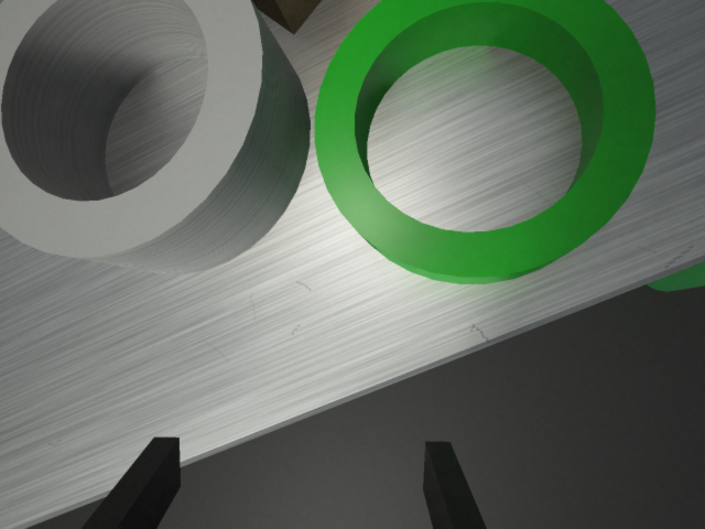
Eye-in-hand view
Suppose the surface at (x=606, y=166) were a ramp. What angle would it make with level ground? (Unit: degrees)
0

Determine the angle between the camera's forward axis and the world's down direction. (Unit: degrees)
14

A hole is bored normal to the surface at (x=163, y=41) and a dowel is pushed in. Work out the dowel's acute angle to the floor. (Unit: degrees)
0

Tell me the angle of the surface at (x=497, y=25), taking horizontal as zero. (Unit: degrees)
90

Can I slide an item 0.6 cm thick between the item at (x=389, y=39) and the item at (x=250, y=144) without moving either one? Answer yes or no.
yes

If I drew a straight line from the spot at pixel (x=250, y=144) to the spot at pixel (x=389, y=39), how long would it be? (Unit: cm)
6.1

